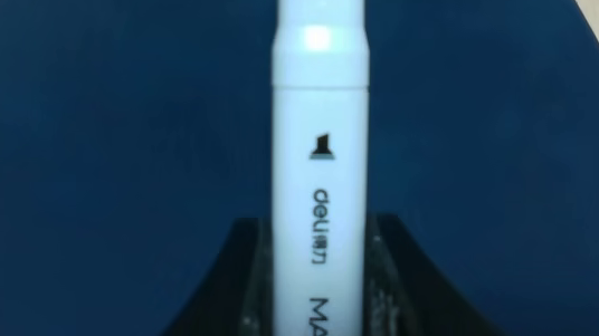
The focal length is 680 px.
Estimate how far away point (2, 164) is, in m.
0.139
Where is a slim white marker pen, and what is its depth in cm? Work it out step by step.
Location: (321, 54)
Edge pixels: (273, 104), (366, 105)
Size in the image = sqrt((366 - 273)^2 + (105 - 104)^2) = 93 px
Physical size ≈ 1.4 cm
Depth = focal length * physical size / size in the image = 680 * 1.4 / 93 = 10.2 cm
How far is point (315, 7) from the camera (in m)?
0.100
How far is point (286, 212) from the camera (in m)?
0.104
